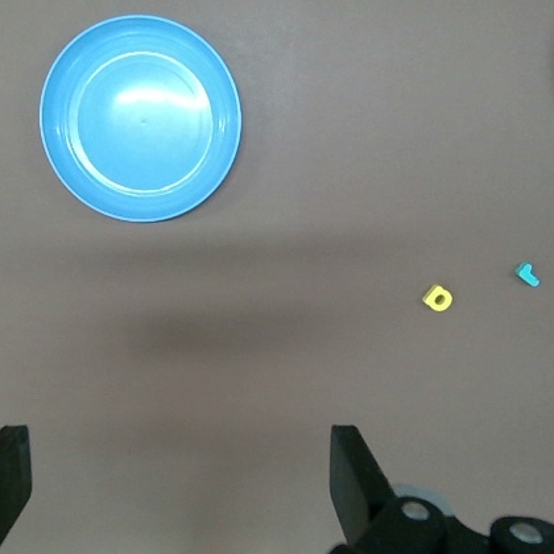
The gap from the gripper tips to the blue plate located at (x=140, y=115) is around 0.406 m.
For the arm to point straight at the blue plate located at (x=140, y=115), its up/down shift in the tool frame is 0.160 m up.
